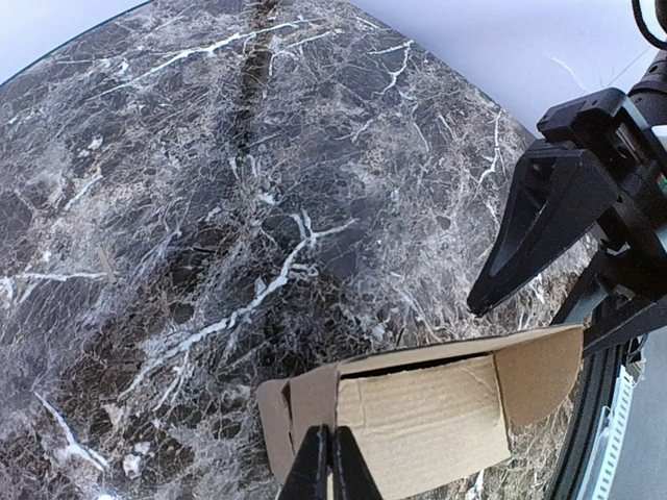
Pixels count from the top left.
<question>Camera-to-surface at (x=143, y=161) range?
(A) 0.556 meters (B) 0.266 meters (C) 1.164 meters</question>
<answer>B</answer>
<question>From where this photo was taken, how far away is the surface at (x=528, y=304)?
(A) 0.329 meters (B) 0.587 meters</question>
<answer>A</answer>
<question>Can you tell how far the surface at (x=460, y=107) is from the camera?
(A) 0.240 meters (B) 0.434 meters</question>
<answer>B</answer>
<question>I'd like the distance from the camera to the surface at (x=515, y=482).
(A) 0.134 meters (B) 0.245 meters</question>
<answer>B</answer>
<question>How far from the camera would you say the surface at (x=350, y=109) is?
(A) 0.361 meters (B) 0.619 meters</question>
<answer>A</answer>
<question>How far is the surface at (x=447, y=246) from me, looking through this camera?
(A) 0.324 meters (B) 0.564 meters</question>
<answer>A</answer>
